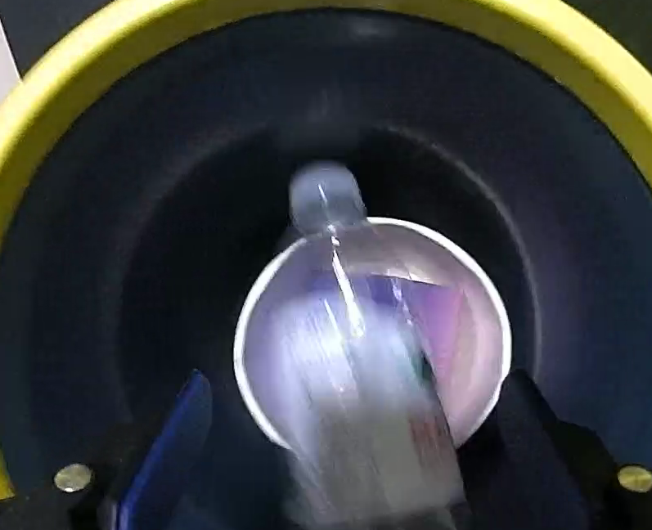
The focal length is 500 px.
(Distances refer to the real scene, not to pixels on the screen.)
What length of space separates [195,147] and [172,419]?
0.088m

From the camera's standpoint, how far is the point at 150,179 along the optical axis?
15.2 cm

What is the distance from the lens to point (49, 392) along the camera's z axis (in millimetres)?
140

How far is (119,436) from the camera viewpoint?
9.1cm

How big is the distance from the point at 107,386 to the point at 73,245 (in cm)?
4.9

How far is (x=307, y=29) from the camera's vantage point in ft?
0.436

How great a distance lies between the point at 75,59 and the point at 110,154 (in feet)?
0.109

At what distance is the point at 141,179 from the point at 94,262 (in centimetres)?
3.1

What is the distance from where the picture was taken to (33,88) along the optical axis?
0.113 meters

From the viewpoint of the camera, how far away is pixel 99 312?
15.5cm

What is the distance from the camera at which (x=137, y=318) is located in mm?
166

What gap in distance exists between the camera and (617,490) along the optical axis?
0.068 m

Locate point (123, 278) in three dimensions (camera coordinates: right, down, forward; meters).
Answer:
(-0.068, 0.005, 0.159)

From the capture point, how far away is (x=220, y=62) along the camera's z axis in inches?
5.37

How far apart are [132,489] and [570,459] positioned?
80mm

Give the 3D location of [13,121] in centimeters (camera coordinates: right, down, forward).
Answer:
(-8.6, -3.8, 11.4)

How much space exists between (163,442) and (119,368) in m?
0.078

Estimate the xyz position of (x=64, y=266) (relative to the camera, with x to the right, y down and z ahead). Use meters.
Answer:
(-0.082, 0.001, 0.143)
